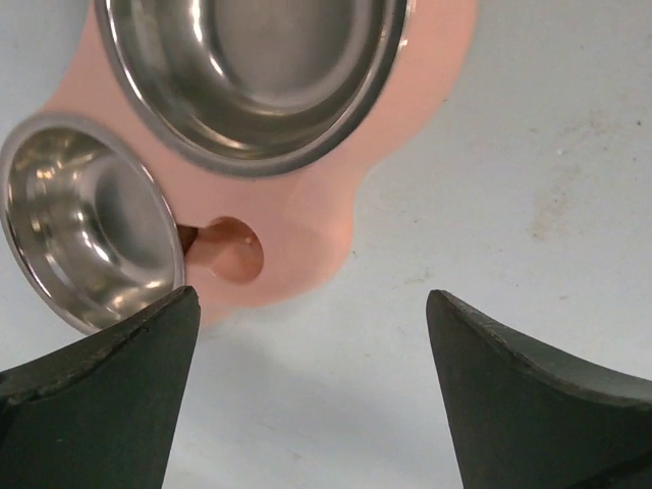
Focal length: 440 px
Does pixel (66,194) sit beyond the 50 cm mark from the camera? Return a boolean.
false
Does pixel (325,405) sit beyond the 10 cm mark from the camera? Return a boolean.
true
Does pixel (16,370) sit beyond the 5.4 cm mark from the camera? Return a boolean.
true
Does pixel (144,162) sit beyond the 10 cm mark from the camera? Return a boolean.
true
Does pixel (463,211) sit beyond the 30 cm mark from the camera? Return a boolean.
false
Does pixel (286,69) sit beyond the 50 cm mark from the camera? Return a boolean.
false
